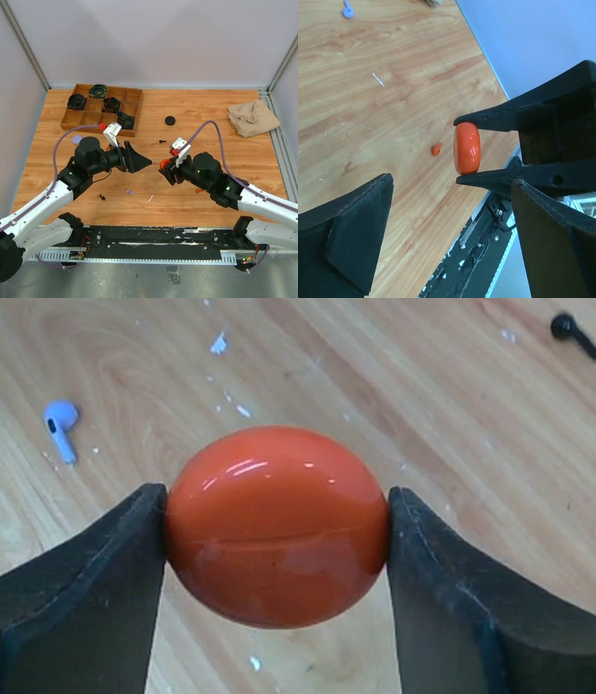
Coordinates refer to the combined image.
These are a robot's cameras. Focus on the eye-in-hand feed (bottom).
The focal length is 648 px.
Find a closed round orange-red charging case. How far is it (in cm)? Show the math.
Pixel: (278, 523)
Endpoints: (166, 527), (387, 527)
Apparent size = 387 − 166 = 221 px
Actual size ≈ 4.5 cm
Depth = focal length × actual size / apparent size = 648 × 4.5 / 221 = 13.2 cm
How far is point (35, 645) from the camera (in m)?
0.074
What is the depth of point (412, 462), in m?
0.332
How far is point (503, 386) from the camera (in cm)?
34.7
